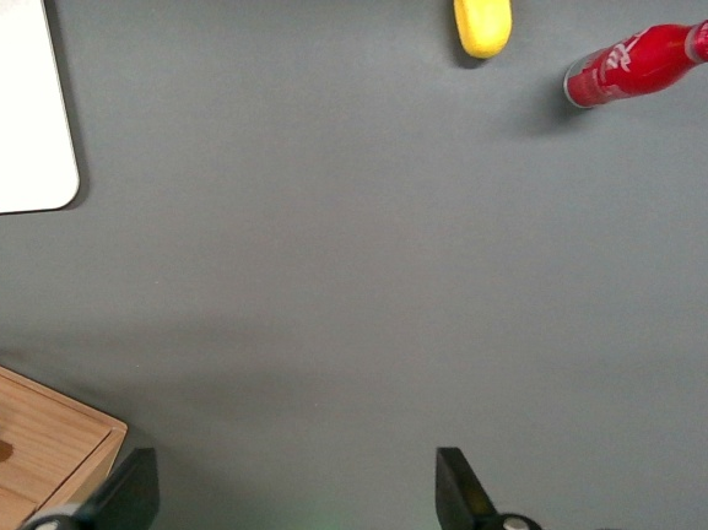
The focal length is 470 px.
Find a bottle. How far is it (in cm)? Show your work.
Location: (643, 64)
Endpoints: (628, 39), (652, 92)
Size in the image = √((652 − 628)² + (92 − 39)²) = 58 px
True size ≈ 4.9 cm
Distance from the camera = focal length × true size ÷ size in the image = 470 × 4.9 ÷ 58 = 39.7 cm
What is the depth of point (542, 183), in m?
0.523
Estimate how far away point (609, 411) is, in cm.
59.3
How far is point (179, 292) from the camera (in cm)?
55.9
